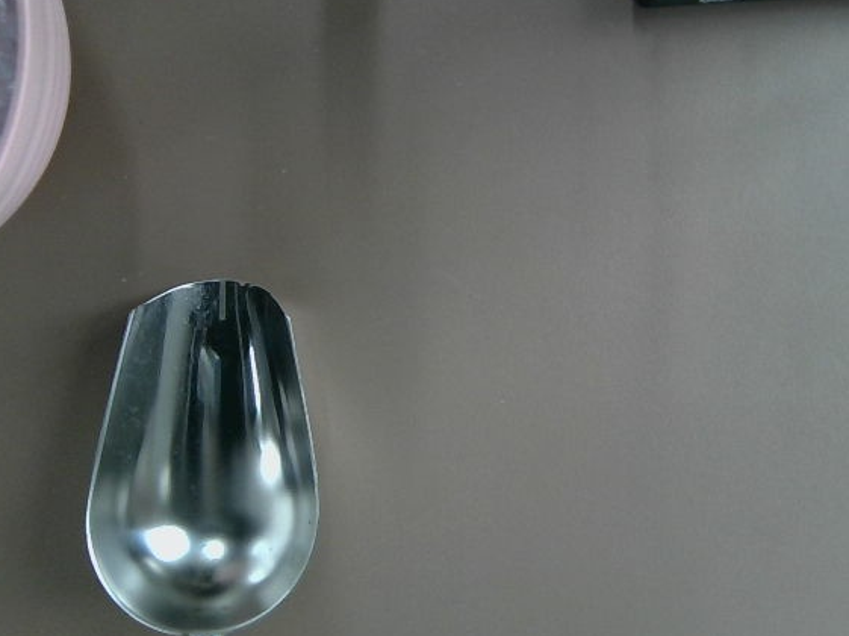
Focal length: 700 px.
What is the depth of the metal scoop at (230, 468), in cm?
29.0
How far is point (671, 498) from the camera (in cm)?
34.0
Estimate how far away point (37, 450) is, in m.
0.328
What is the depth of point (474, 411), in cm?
33.2
